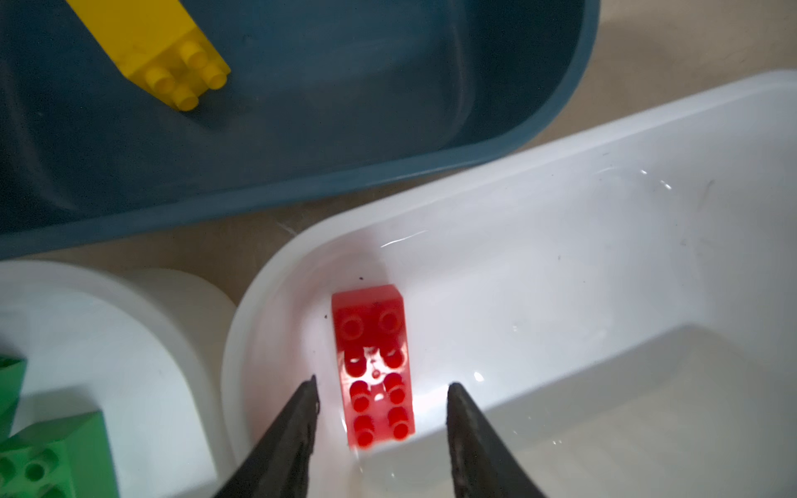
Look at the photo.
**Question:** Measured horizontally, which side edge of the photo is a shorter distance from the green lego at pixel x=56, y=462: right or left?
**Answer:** left

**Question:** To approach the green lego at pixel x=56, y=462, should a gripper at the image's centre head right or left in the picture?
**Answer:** left

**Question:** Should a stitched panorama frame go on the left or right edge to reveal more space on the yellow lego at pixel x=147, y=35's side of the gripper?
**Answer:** left

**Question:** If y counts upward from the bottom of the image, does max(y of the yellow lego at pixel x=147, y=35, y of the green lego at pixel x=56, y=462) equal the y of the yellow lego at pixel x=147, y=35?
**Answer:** yes

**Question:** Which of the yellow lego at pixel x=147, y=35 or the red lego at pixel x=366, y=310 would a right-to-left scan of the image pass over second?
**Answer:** the yellow lego

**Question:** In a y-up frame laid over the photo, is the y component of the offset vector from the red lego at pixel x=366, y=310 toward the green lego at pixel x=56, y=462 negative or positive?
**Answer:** negative

